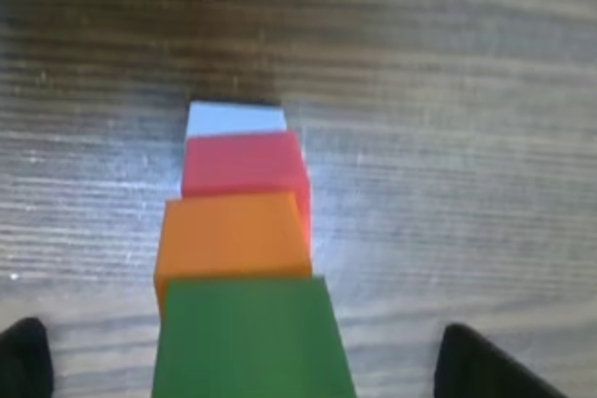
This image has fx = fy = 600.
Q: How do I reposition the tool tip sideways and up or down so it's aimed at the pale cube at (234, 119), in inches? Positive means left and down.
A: 0.1, -0.3
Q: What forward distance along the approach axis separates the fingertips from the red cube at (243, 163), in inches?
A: 1.6
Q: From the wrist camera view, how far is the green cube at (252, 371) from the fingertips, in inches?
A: 0.8
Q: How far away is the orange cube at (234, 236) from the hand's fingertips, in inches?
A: 0.8
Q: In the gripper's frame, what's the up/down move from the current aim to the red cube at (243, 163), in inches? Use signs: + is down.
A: -0.5
